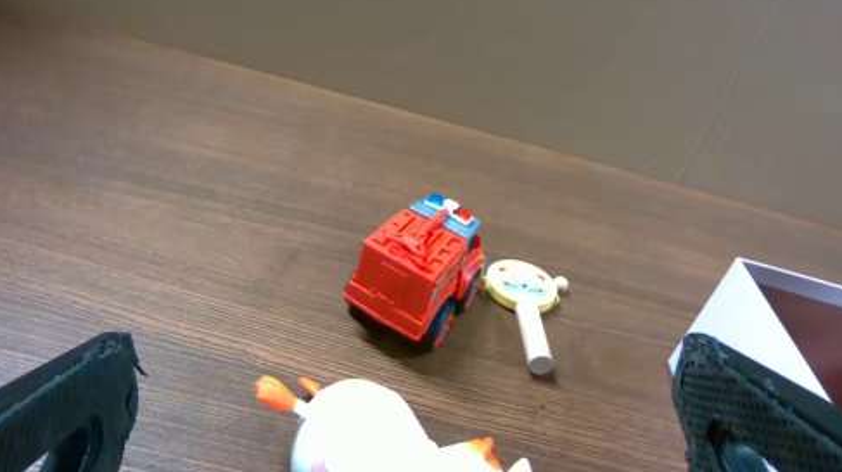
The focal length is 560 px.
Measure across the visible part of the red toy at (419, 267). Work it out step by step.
Physical span: about 8.3 cm
Edges: (392, 329), (450, 200)
Span in the image = sqrt((450 - 392)^2 + (329 - 200)^2) = 141 px
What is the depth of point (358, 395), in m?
0.25
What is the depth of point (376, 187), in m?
0.48
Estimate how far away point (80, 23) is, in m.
0.63
